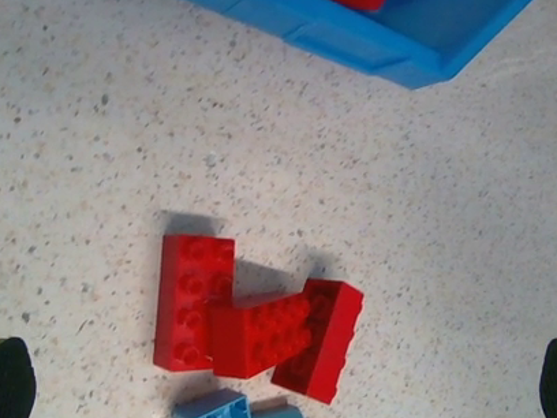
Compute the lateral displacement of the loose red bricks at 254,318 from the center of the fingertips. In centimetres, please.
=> 1.5 cm left
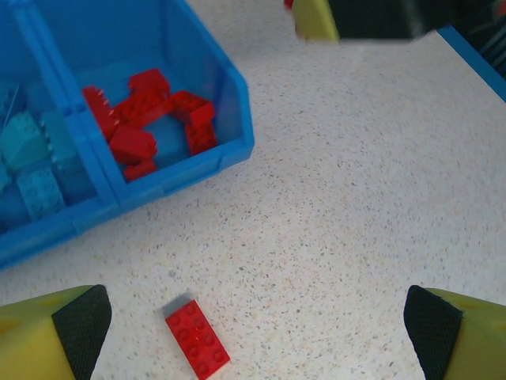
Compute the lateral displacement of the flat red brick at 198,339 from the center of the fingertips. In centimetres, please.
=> 5.3 cm left
